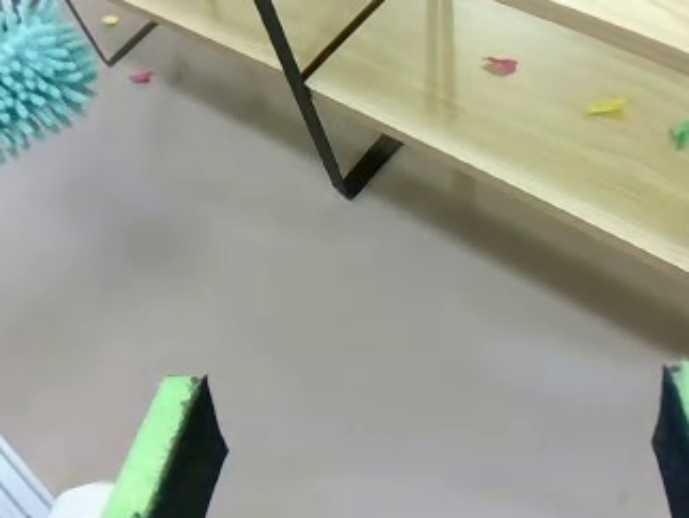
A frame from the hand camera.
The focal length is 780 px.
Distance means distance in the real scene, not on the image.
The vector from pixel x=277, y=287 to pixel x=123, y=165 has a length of 260 millimeters.
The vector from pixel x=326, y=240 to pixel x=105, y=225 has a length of 251 millimeters.
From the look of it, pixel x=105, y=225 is 801 millimeters from the camera.
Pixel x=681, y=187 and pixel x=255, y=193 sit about 429 millimeters from each other.
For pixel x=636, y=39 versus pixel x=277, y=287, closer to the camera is pixel x=636, y=39.
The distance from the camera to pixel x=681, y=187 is 482 millimeters.
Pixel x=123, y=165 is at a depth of 839 millimeters.
